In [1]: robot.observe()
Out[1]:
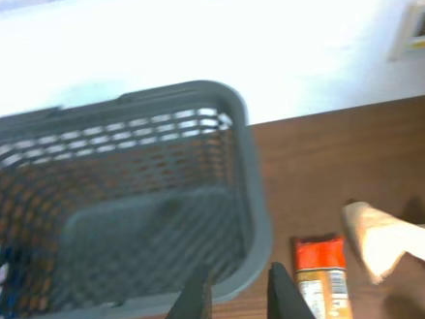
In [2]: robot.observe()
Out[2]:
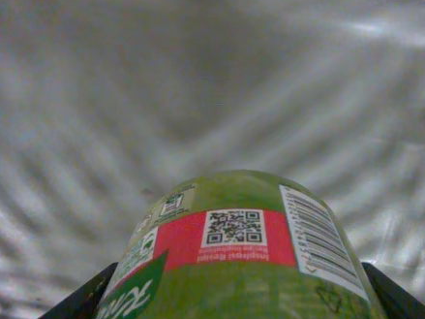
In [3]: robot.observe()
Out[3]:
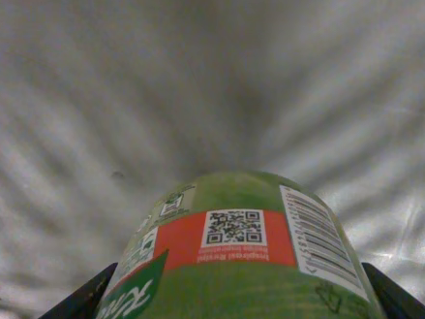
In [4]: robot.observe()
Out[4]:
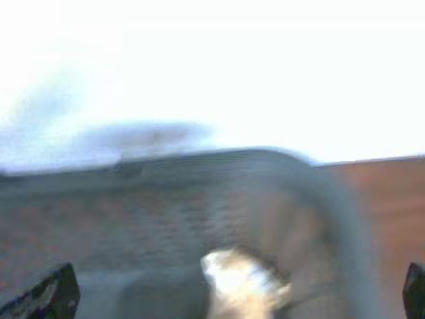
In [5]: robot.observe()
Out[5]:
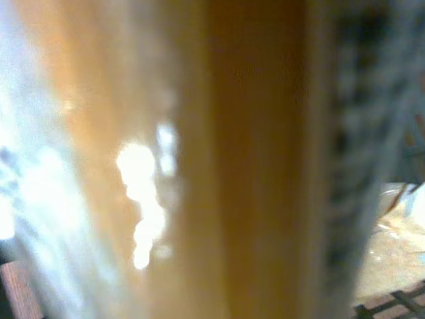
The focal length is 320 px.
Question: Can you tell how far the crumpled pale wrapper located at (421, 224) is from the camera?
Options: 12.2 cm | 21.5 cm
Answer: 21.5 cm

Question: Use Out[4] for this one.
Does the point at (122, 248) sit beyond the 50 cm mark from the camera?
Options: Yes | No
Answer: No

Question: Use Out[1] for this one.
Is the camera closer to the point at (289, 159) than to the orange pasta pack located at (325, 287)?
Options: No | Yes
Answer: No

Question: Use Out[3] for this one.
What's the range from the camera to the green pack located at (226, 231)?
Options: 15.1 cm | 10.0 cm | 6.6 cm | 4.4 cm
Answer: 6.6 cm

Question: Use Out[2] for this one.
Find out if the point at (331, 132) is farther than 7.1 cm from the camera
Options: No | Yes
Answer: Yes

